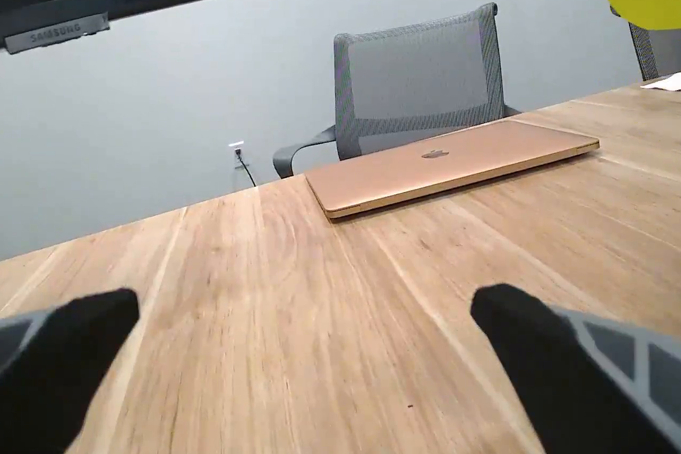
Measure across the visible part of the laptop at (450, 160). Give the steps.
Real span ≈ 30.6 cm
Edge pixels: (316, 196), (564, 131)
Span in pixels = √((564 - 316)² + (196 - 131)²) = 256 px
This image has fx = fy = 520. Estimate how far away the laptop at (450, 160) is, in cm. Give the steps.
Distance from the camera = focal length × real span / span in pixels = 520 × 30.6 / 256 = 62.2 cm
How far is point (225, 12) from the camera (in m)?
2.405
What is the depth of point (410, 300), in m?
0.344
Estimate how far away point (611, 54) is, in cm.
269.2
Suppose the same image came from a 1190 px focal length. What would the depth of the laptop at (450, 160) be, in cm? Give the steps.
Distance from the camera = focal length × real span / span in pixels = 1190 × 30.6 / 256 = 142.2 cm
